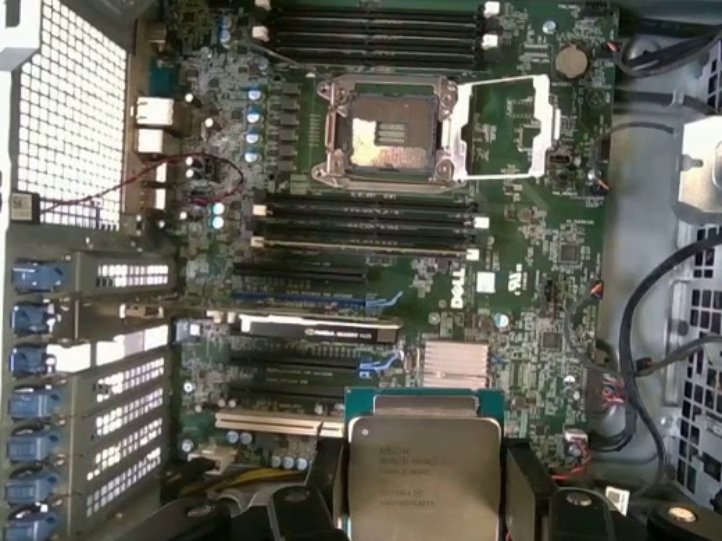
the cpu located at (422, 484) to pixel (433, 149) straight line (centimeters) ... 25.4
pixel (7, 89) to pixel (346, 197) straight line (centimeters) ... 19.4
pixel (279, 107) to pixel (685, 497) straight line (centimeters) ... 37.1
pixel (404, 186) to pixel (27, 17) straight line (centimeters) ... 21.9
